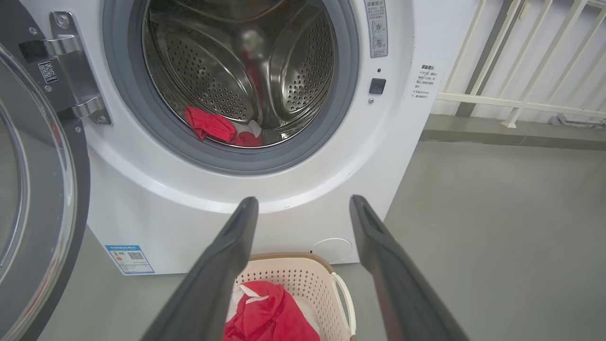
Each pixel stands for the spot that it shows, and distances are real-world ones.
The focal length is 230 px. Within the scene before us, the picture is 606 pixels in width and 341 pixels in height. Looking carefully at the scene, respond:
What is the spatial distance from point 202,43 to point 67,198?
20.81 inches

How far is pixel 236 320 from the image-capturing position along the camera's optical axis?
0.459 meters

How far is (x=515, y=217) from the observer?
87.1 centimetres

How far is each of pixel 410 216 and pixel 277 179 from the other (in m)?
0.597

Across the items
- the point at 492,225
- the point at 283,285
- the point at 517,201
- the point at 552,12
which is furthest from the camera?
the point at 552,12

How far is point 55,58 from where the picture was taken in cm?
24.2

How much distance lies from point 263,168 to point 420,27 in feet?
1.031

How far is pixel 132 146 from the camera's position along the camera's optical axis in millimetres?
360

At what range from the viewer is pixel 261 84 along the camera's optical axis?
0.654m

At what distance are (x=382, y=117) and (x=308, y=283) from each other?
0.383 m

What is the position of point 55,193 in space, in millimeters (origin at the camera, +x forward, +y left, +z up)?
(203, 232, -10)

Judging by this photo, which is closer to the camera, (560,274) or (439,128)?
(560,274)

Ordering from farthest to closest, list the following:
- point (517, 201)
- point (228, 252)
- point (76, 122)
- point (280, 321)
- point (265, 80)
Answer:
point (517, 201) → point (265, 80) → point (280, 321) → point (76, 122) → point (228, 252)

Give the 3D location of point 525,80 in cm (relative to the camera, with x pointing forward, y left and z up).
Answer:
(133.6, -134.0, 62.6)

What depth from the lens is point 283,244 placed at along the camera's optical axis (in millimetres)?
525

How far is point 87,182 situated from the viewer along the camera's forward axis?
11.73 inches

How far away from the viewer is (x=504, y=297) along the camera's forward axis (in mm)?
602

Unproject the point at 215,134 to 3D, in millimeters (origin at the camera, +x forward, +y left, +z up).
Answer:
(433, 168, 91)

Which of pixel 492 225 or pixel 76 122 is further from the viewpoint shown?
pixel 492 225

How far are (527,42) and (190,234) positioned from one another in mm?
1856

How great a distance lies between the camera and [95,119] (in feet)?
1.052

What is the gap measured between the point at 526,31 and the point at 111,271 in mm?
2103
